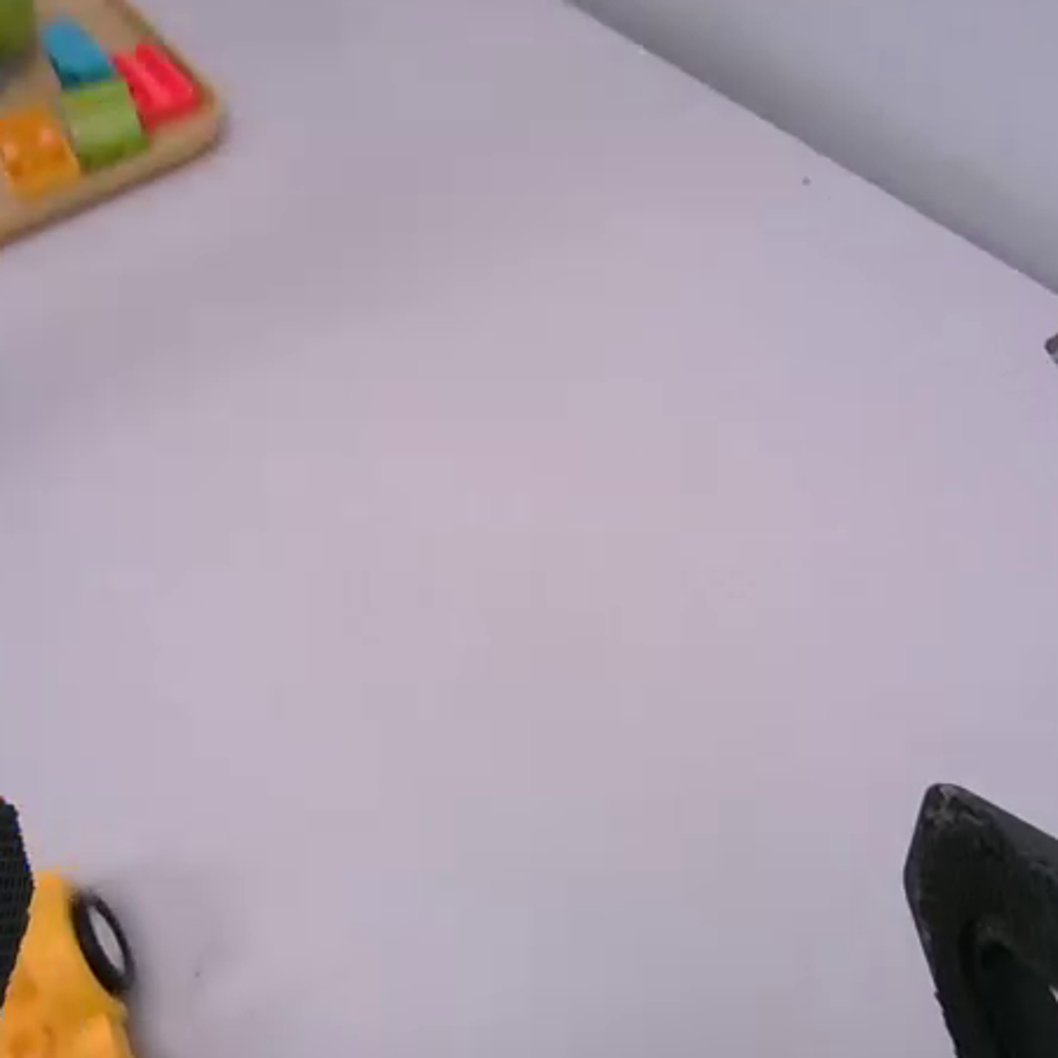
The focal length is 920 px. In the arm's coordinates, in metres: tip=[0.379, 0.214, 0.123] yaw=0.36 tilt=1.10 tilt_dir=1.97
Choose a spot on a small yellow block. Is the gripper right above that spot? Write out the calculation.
Small yellow block: pixel (36, 156)
Where the gripper would land: (521, 1048)
Offset right in the picture ~ -0.212 m
Offset up in the picture ~ 0.363 m
Picture right, in the arm's axes = (cos(yaw), sin(yaw)) = (cos(0.36), sin(0.36)) = (0.936, 0.352)
Picture up, in the arm's axes = (-sin(yaw), cos(yaw)) = (-0.352, 0.936)
Move = offset right * picture right + offset up * picture up = -0.212 * (0.936, 0.352) + 0.363 * (-0.352, 0.936) = (-0.326, 0.265) m
Target = tip + move = (0.379, 0.214) + (-0.326, 0.265) = (0.053, 0.479) m
Distance to move = sqrt((-0.326)**2 + 0.265**2) = 0.420 m
Lined up (within 0.02 m)? 0.420 >= 0.02, so no
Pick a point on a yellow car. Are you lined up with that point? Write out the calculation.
Yellow car: pixel (71, 974)
Where the gripper would land: (521, 1048)
Offset right in the picture ~ -0.106 m
Offset up in the picture ~ 0.013 m
Picture right, in the arm's axes = (cos(yaw), sin(yaw)) = (cos(0.36), sin(0.36)) = (0.936, 0.352)
Picture up, in the arm's axes = (-sin(yaw), cos(yaw)) = (-0.352, 0.936)
Move = offset right * picture right + offset up * picture up = -0.106 * (0.936, 0.352) + 0.013 * (-0.352, 0.936) = (-0.104, -0.025) m
Target = tip + move = (0.379, 0.214) + (-0.104, -0.025) = (0.275, 0.189) m
Distance to move = sqrt((-0.104)**2 + (-0.025)**2) = 0.107 m
Lined up (within 0.02 m)? 0.107 >= 0.02, so no
